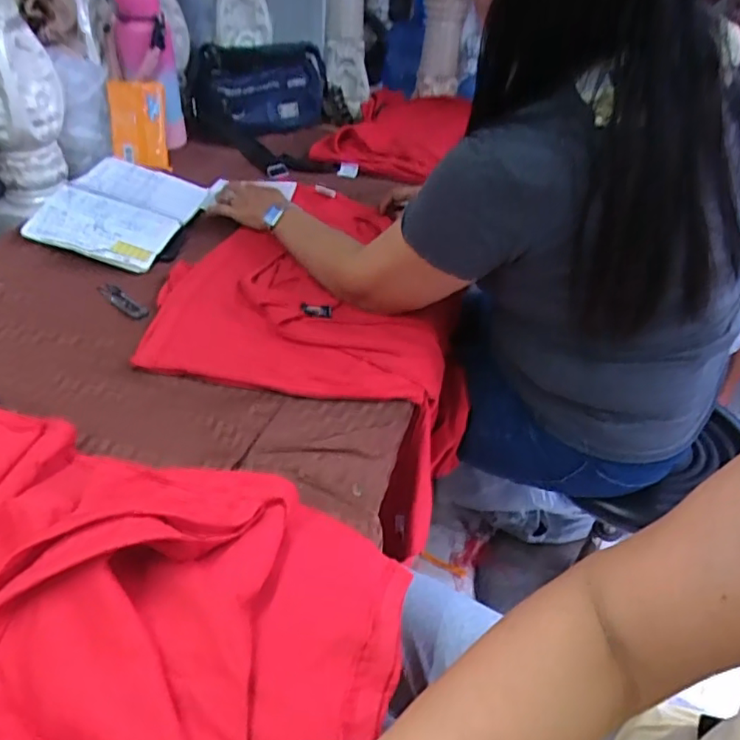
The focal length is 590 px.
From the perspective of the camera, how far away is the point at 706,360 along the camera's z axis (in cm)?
67.0

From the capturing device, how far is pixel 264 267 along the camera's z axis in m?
0.825

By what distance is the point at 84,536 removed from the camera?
38.7 centimetres

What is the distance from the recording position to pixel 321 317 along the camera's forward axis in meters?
0.742

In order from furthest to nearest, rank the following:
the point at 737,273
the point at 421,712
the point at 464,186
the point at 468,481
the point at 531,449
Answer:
the point at 468,481 > the point at 531,449 > the point at 737,273 > the point at 464,186 > the point at 421,712

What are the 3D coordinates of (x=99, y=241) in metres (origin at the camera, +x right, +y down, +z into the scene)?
(-0.376, -0.179, 0.818)

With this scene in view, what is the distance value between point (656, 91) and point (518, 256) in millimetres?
178

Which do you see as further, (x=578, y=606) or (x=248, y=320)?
(x=248, y=320)

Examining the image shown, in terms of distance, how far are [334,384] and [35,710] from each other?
38.6 centimetres

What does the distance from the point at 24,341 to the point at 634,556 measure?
2.201ft

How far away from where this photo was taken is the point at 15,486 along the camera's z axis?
0.481 m

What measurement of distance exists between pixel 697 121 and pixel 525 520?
0.813 m

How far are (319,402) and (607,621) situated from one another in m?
0.387

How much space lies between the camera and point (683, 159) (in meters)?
0.539

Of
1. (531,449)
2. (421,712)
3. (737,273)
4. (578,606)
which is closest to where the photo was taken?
(421,712)

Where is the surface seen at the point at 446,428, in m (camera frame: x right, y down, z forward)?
(0.106, 0.081, 0.820)

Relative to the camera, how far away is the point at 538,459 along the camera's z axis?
0.777 meters

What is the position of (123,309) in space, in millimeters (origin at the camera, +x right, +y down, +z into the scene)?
(-316, -77, 752)

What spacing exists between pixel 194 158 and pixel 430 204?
2.276 ft

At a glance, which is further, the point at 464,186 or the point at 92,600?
the point at 464,186

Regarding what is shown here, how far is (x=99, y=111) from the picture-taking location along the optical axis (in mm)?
961

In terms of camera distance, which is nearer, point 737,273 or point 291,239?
point 737,273

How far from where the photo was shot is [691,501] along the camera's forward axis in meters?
0.304
